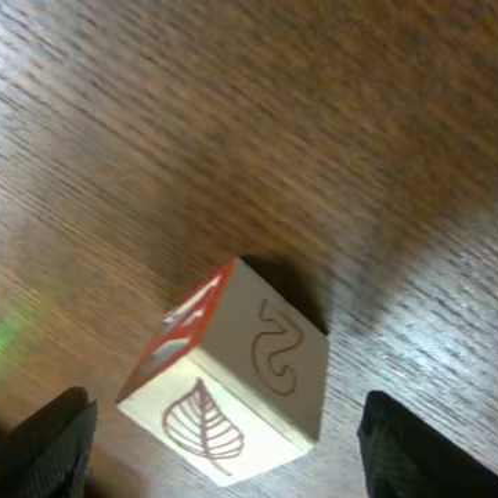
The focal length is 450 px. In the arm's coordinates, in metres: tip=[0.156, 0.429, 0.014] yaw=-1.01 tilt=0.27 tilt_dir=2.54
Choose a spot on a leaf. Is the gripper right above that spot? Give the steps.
Leaf: pixel (202, 430)
Where the gripper would land: (223, 412)
Offset right in the picture ≈ -0.002 m
Offset up in the picture ≈ 0.005 m (as if seen from straight overhead; perspective puts the point's pixel below the landing spot)
Picture right, in the arm's axes = (cos(yaw), sin(yaw)) = (cos(-1.01), sin(-1.01)) = (0.532, -0.847)
Picture up, in the arm's axes = (-sin(yaw), cos(yaw)) = (0.847, 0.532)
Move = offset right × picture right + offset up × picture up = -0.002 × (0.532, -0.847) + 0.005 × (0.847, 0.532) = (0.003, 0.004) m
New position = tip + move = (0.156, 0.429) + (0.003, 0.004) = (0.159, 0.433) m
Length of the move = √(0.003² + 0.004²) = 0.005 m
Lined up (within 0.02 m)? 0.005 < 0.02, so yes
